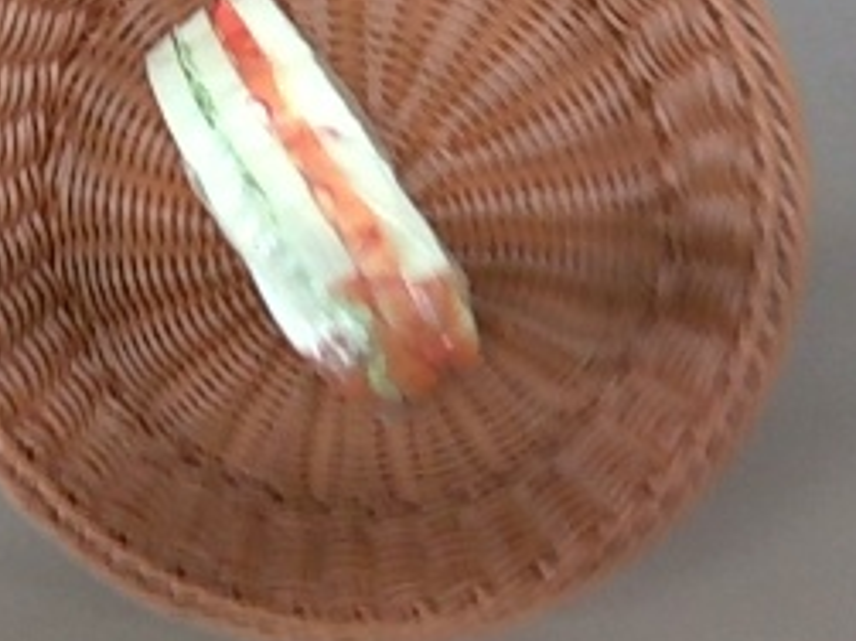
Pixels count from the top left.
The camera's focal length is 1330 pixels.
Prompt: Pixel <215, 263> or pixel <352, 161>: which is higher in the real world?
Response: Pixel <352, 161>.

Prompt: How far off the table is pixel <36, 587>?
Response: 0 cm.

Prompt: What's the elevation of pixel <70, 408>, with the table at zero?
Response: 3 cm.

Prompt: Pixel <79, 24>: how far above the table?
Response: 2 cm.

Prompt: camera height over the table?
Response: 48 cm.

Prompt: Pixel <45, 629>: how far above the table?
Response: 0 cm.

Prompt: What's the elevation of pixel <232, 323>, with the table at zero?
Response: 2 cm.

